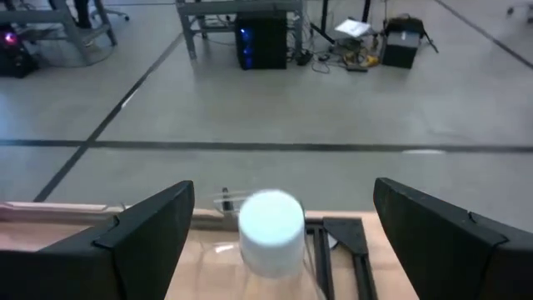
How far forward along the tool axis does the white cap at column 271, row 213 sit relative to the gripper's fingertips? 0.8 cm
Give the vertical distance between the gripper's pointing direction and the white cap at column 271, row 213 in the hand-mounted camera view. down by 1.5 cm
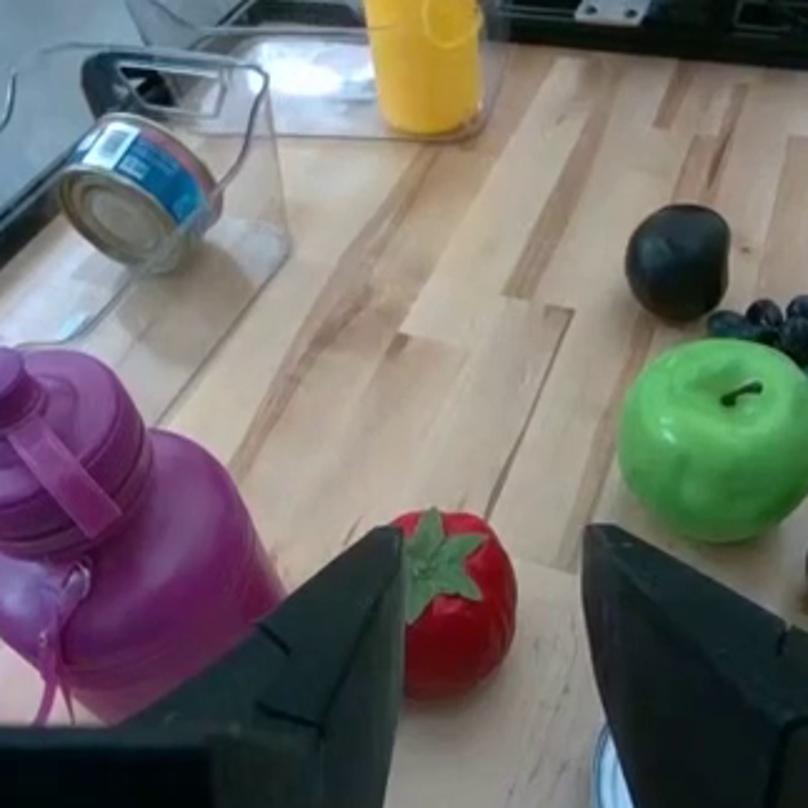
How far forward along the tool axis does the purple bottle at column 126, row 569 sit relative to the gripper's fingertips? 7.6 cm
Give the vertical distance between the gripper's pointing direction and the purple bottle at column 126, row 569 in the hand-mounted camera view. down by 4.8 cm
